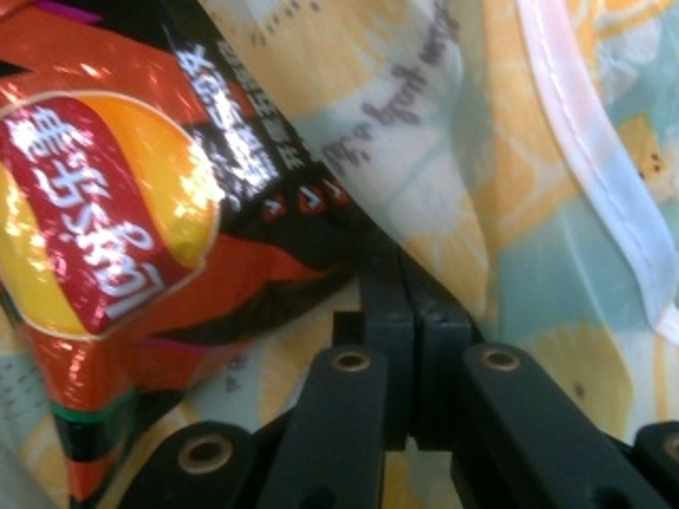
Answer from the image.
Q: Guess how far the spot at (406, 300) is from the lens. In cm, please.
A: The camera is 8.7 cm from the spot at (406, 300).
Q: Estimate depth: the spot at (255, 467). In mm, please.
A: About 56 mm from the camera.
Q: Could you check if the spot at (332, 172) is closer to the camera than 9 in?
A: yes
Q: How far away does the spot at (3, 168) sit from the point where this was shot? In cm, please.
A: Roughly 9.2 cm.
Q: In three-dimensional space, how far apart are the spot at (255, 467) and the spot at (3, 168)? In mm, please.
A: It comes to 79 mm.
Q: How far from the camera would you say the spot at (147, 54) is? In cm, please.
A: Roughly 10.3 cm.
